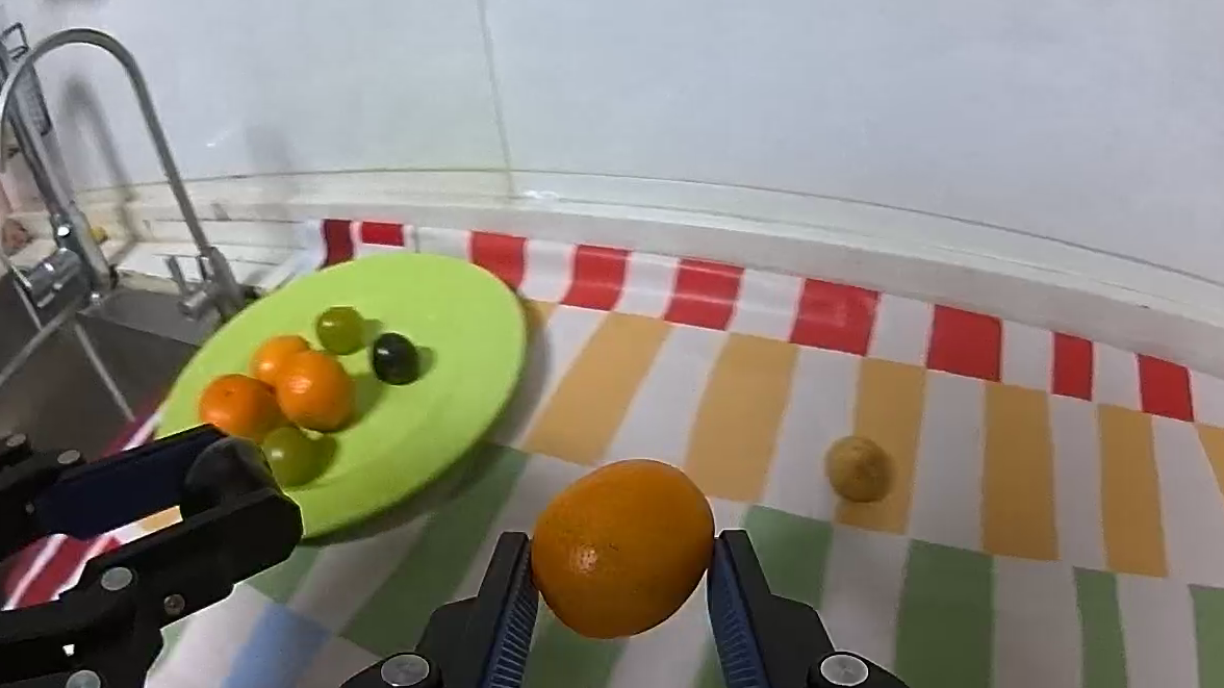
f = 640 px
1. Measured side to side, is the orange at x=621, y=545 larger than 18 millimeters? Write 1 for yes and 0 for no.
1
2. Along the viewing direction, how far away is the green plate (mm)?
about 293 millimeters
3. Tell me which of the striped cloth and the orange at x=621, y=545 sits nearer to the lens.
the orange
